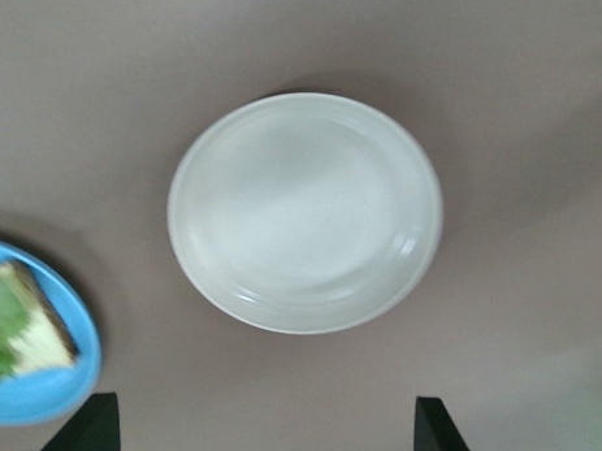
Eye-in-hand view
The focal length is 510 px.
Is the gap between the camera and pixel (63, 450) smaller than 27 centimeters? Yes
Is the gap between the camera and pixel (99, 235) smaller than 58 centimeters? Yes
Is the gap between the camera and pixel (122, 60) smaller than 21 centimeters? No
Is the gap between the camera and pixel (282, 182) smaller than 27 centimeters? No
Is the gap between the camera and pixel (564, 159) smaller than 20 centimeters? No
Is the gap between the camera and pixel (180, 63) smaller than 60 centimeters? Yes
